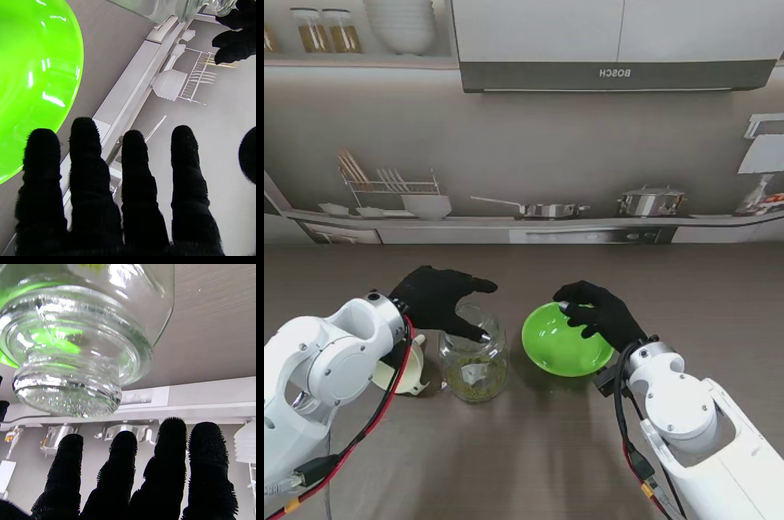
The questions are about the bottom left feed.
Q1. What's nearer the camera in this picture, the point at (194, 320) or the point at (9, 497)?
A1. That's the point at (194, 320).

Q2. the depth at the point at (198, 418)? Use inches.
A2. Looks like 17.0 inches.

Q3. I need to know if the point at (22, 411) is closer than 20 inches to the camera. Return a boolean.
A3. False

